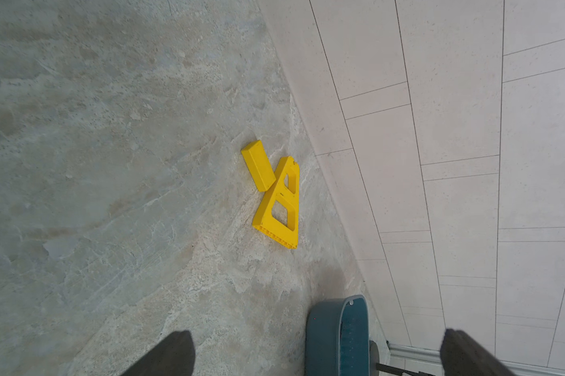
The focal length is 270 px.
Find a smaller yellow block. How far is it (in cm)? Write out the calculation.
Pixel: (256, 159)
Opposite edges: (249, 143), (268, 188)
Size in pixels = sqrt((268 - 249)**2 + (188 - 143)**2) = 49 px
Physical size ~ 6.1 cm
Distance from the camera = focal length * physical size / size in pixels = 270 * 6.1 / 49 = 33.6 cm
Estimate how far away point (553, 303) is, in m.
0.634
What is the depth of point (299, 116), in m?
0.489
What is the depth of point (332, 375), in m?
0.402
